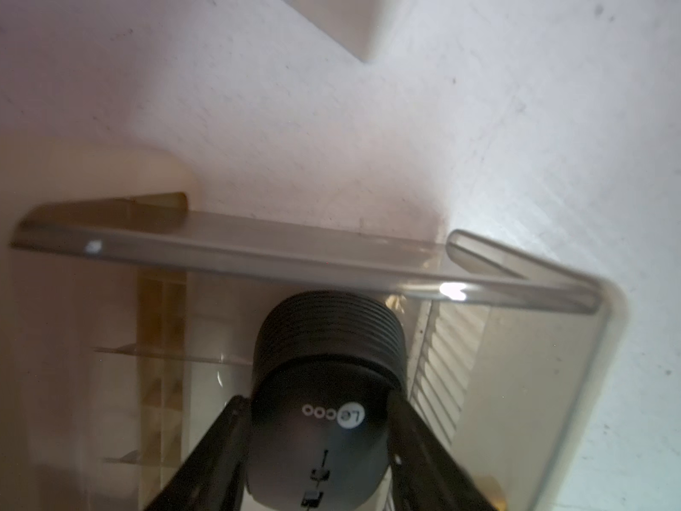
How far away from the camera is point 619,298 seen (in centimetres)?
12.9

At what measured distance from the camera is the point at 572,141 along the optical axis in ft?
0.367

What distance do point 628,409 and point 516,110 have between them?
13.7 cm

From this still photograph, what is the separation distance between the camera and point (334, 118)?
10.8 centimetres

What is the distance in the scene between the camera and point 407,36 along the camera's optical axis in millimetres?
101

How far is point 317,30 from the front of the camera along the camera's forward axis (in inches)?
3.92

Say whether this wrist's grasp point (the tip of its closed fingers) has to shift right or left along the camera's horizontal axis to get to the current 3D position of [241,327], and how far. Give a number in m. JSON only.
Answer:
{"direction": "left", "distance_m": 0.037}

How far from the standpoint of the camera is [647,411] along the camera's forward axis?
0.470 ft

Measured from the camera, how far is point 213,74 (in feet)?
0.339

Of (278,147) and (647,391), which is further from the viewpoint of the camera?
(647,391)

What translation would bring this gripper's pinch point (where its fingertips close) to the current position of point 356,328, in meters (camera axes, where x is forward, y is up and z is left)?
(0.003, 0.026, -0.014)

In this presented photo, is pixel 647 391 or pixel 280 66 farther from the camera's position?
pixel 647 391

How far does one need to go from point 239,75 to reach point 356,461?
13.4cm

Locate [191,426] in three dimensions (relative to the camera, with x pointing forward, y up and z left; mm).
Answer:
(140, -81, 76)

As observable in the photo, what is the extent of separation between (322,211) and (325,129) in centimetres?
2.9

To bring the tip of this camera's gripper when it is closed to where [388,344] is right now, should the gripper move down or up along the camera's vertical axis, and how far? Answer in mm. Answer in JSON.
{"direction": "up", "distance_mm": 21}

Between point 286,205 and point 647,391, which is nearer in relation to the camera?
point 286,205

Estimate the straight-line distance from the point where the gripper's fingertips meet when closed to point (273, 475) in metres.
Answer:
0.025

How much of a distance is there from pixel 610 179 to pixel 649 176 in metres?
0.013

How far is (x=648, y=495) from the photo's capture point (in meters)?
0.155

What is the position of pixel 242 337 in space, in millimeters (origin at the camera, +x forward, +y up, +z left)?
(130, -36, 46)

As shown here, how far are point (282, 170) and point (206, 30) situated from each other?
54 mm

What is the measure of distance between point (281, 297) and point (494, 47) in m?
0.118

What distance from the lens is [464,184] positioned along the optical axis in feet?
0.377

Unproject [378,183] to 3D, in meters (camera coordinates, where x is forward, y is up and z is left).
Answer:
(0.115, 0.027, -0.014)
